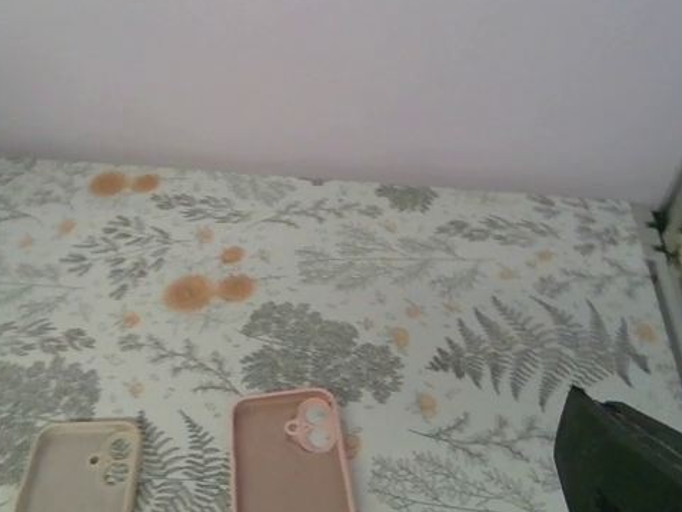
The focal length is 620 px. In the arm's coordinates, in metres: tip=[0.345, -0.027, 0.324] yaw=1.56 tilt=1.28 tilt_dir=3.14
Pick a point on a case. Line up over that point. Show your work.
Case: at (290, 484)
Going straight down, the gripper lands: below the image
Error right in the image ~ -0.011 m
Error up in the image ~ 0.135 m
Image right, in the arm's axes = (cos(yaw), sin(yaw)) = (cos(1.56), sin(1.56)) = (0.011, 1.000)
Image up, in the arm's axes = (-sin(yaw), cos(yaw)) = (-1.000, 0.011)
Move = error right * image right + error up * image up = -0.011 * (0.011, 1.000) + 0.135 * (-1.000, 0.011) = (-0.135, -0.010) m
Target = tip + move = (0.345, -0.027) + (-0.135, -0.010) = (0.210, -0.037) m
Length of the move = sqrt((-0.135)**2 + (-0.010)**2) = 0.135 m
Already lined up (within 0.02 m)? 0.135 >= 0.02, so no
